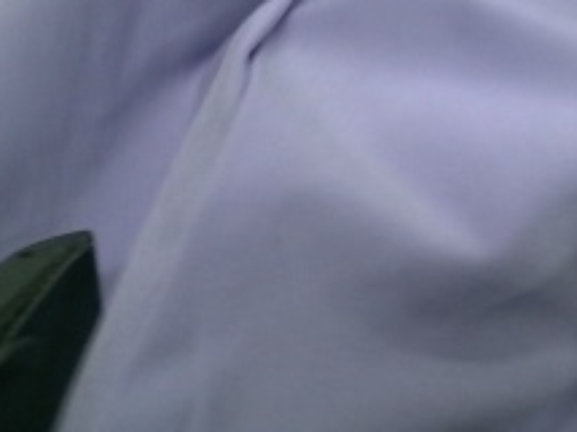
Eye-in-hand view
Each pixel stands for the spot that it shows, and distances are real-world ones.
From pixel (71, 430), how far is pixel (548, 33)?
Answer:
It comes to 0.100 metres.
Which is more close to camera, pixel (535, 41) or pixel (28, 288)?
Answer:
Pixel (28, 288) is in front.
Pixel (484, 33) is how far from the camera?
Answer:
Pixel (484, 33) sits about 0.106 metres away.
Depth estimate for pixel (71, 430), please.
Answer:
0.077 metres, roughly.
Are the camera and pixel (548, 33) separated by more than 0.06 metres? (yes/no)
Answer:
yes
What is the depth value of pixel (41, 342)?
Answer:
Maybe 0.074 metres.
